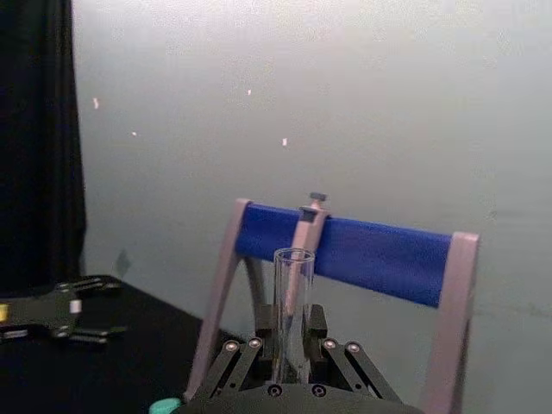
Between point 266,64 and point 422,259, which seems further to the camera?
point 266,64

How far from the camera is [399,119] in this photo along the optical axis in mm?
440

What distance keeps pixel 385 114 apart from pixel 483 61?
0.396 ft

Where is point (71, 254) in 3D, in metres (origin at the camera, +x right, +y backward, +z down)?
(-0.573, -0.953, 0.135)

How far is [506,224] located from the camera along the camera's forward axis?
0.378 m

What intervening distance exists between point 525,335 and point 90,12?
111.5cm

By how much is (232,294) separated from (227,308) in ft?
0.106

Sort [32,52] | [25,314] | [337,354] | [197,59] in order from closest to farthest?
[337,354]
[25,314]
[197,59]
[32,52]

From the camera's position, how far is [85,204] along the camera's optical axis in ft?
3.172

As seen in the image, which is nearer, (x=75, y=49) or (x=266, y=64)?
(x=266, y=64)

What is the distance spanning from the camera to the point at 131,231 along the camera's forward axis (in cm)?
83.6

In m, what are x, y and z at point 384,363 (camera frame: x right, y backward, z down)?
(0.155, -0.473, 0.219)

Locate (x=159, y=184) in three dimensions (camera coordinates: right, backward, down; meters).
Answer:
(-0.253, -0.754, -0.051)

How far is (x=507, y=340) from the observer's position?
383 mm

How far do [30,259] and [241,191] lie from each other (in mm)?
700

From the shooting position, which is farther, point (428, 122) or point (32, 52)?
point (32, 52)

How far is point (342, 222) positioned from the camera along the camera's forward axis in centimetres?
38.3

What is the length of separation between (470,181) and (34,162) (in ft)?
3.300

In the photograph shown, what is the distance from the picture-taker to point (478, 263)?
0.396 metres

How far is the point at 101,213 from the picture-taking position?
0.918 m

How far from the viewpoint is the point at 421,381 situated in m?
0.445

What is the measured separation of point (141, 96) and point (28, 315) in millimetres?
545

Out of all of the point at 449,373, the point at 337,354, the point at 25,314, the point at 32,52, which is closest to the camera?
the point at 337,354
